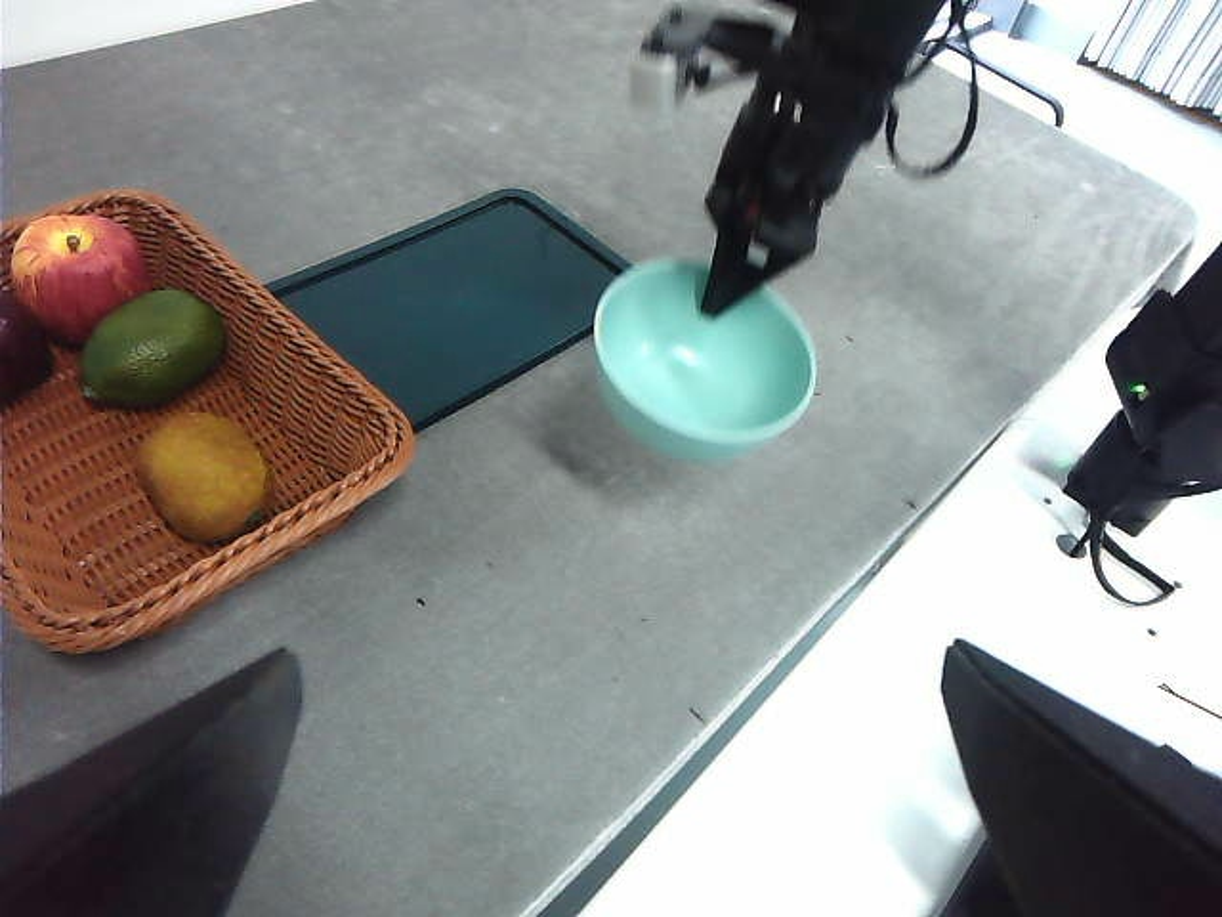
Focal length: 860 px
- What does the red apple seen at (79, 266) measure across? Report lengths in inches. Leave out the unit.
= 2.7
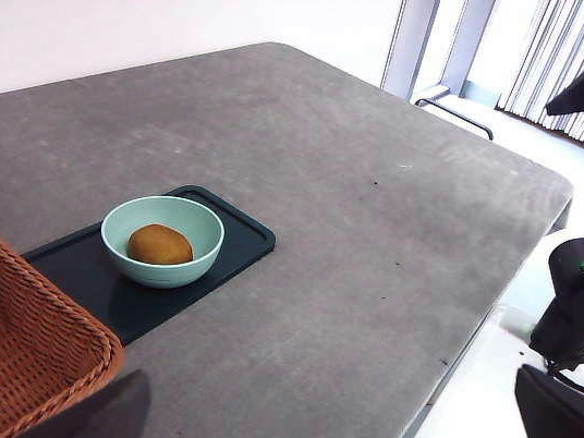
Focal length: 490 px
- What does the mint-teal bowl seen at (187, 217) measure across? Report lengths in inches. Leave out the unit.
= 4.5
